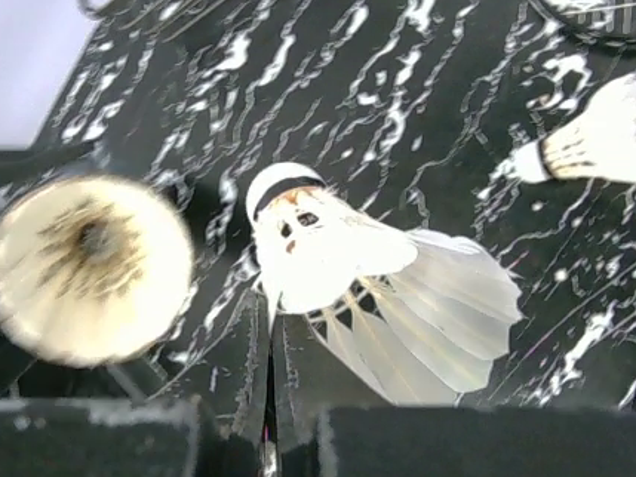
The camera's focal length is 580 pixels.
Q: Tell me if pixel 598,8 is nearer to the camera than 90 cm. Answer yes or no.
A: Yes
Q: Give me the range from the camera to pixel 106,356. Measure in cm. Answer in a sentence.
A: Pixel 106,356 has a depth from the camera of 19.5 cm.
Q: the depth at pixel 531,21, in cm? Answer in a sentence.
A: From the lens, pixel 531,21 is about 42.9 cm away.
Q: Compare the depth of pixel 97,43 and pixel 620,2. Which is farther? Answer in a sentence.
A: Of pixel 97,43 and pixel 620,2, the camera is farther from pixel 97,43.
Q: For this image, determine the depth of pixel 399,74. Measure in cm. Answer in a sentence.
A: The camera sees pixel 399,74 at a depth of 47.3 cm.
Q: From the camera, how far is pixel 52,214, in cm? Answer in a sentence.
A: As far as I can tell, pixel 52,214 is 19.6 cm from the camera.
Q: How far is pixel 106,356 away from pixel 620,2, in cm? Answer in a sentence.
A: Taking depth into account, pixel 106,356 and pixel 620,2 are 39.9 cm apart.
